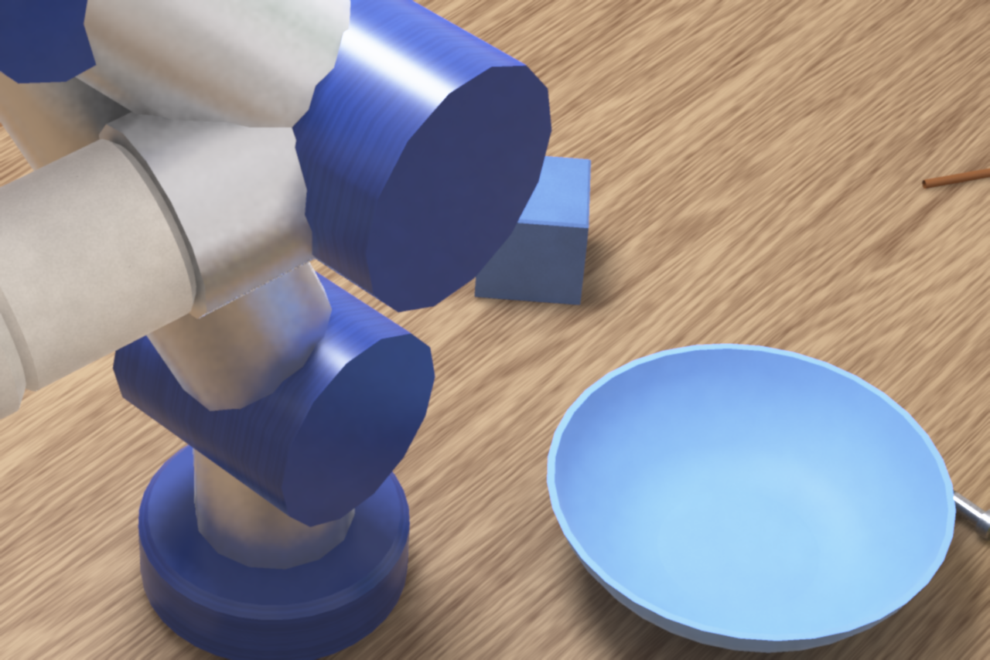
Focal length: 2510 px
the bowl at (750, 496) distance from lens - 42.3 inches
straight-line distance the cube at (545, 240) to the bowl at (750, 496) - 6.1 inches
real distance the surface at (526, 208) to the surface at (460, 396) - 3.6 inches
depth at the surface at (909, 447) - 41.6 inches
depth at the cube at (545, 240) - 44.8 inches
